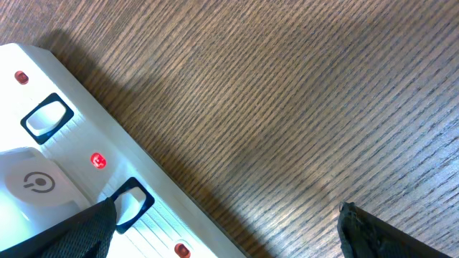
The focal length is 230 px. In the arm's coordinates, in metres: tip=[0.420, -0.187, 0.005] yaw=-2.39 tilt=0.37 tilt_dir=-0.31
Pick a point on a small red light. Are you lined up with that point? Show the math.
Small red light: pixel (97, 160)
Where the gripper would land: (234, 196)
Offset right in the picture: about -0.058 m
Offset up in the picture: about 0.020 m
Picture right, in the arm's axes = (cos(yaw), sin(yaw)) = (cos(-2.39), sin(-2.39)) = (-0.731, -0.683)
Picture up, in the arm's axes = (-sin(yaw), cos(yaw)) = (0.683, -0.731)
Move = offset right * picture right + offset up * picture up = -0.058 * (-0.731, -0.683) + 0.020 * (0.683, -0.731) = (0.056, 0.025) m
Goal = tip + move = (0.420, -0.187) + (0.056, 0.025) = (0.476, -0.162) m
Length of the move = sqrt(0.056^2 + 0.025^2) = 0.061 m
Lined up (within 0.02 m)? 0.061 >= 0.02, so no
